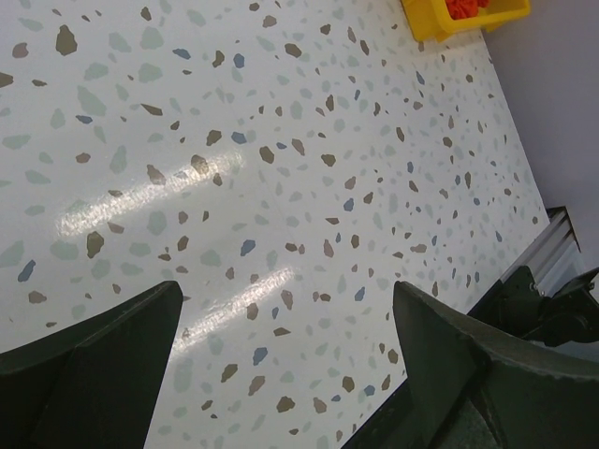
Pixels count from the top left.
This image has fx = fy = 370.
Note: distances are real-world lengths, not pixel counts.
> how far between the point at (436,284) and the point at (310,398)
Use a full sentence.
Going straight from the point at (436,284) to the point at (310,398) covers 22.9 cm.
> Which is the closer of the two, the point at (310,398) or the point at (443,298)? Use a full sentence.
The point at (310,398) and the point at (443,298) differ in depth, and the closer of them is the point at (310,398).
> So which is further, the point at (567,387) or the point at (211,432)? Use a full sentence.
Between the point at (567,387) and the point at (211,432), the object deeper in the scene is the point at (211,432).
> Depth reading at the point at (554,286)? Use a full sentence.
From the look of it, the point at (554,286) is 63.8 cm from the camera.
